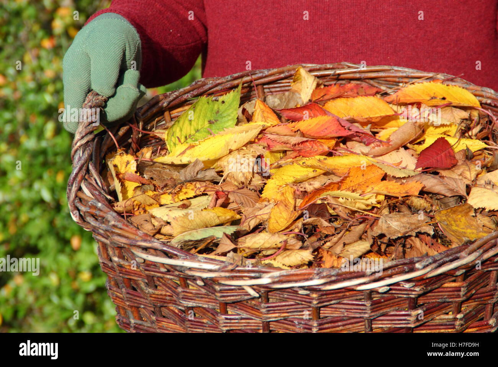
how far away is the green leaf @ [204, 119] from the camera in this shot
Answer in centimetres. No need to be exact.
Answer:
approximately 76 centimetres
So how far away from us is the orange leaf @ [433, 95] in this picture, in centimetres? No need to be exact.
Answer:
approximately 76 centimetres
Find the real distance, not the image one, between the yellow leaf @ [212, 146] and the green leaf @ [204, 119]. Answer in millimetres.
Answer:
approximately 50 millimetres
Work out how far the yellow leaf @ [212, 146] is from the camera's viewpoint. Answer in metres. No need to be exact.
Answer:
approximately 0.72 metres
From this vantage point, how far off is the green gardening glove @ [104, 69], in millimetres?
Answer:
approximately 695 millimetres
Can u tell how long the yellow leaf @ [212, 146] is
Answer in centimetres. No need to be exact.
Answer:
approximately 11 centimetres
